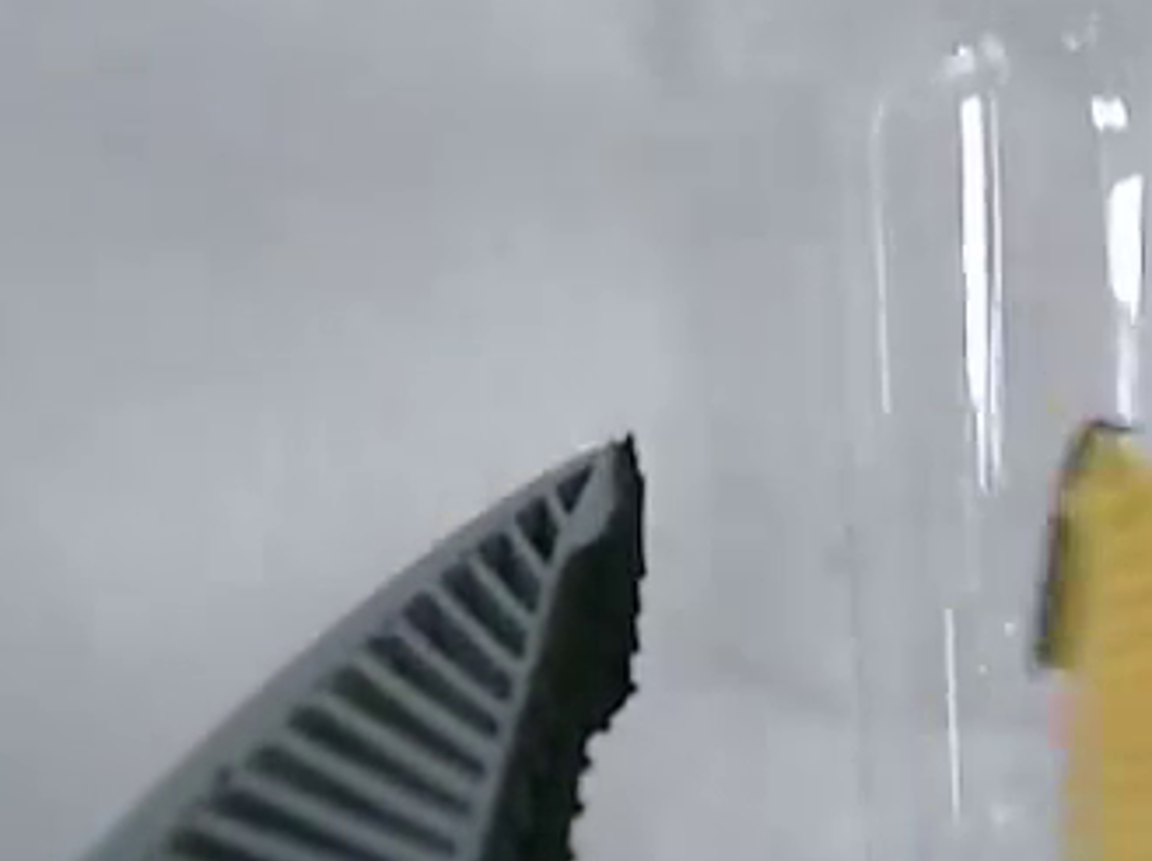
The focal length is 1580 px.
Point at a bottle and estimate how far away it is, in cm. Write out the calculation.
Pixel: (996, 243)
Opposite edges: (855, 384), (1142, 400)
Span in pixels = √((1142 − 855)² + (400 − 384)²) = 287 px
Real span ≈ 3.3 cm
Distance from the camera = focal length × real span ÷ span in pixels = 1580 × 3.3 ÷ 287 = 18.2 cm
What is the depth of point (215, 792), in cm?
8.9
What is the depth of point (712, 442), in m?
0.189
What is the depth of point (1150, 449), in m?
0.186
